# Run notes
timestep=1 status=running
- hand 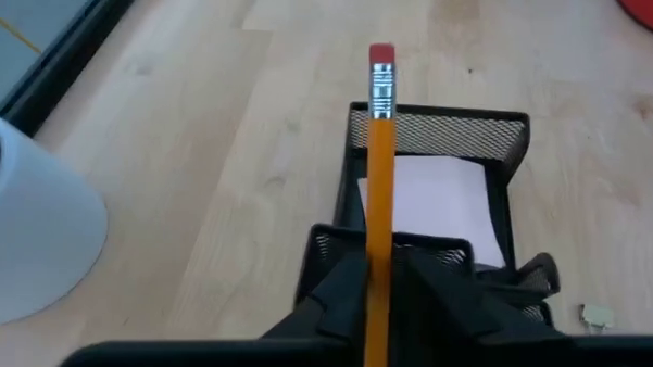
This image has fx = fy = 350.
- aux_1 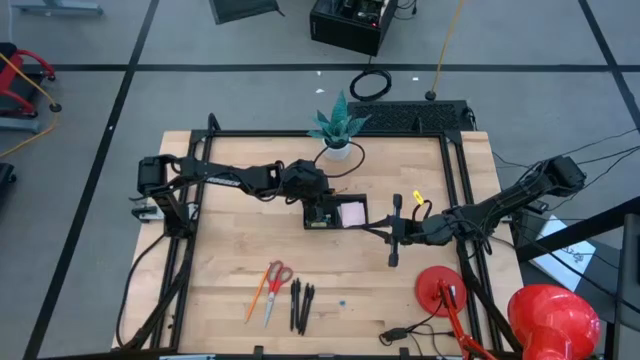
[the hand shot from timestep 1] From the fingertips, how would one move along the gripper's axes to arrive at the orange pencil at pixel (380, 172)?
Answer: left: 1 mm, up: 29 mm, back: 3 mm
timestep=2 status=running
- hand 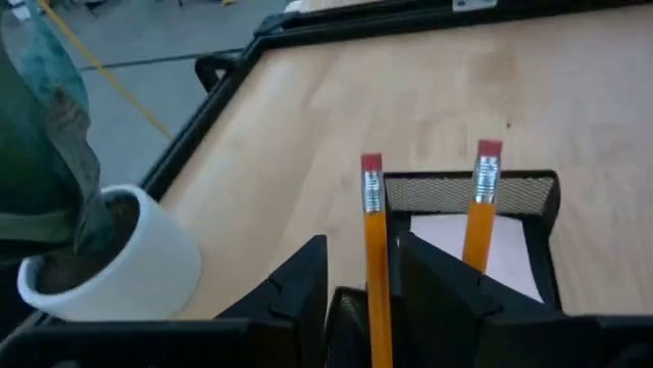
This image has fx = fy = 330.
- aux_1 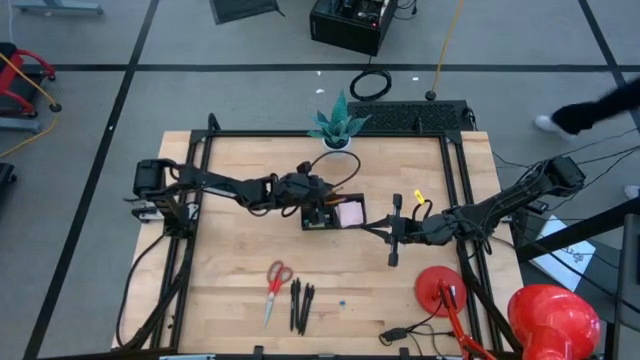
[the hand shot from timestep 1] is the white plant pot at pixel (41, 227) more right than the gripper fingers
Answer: no
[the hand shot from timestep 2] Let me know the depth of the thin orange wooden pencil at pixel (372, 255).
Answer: 114 mm
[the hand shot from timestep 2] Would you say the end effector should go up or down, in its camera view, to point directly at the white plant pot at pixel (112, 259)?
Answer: down
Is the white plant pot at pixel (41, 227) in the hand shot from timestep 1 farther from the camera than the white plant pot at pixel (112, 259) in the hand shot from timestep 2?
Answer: no
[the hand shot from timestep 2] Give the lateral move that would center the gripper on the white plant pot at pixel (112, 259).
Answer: left: 153 mm
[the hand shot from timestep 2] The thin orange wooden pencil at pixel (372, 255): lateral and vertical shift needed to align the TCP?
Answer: right: 5 mm, down: 5 mm
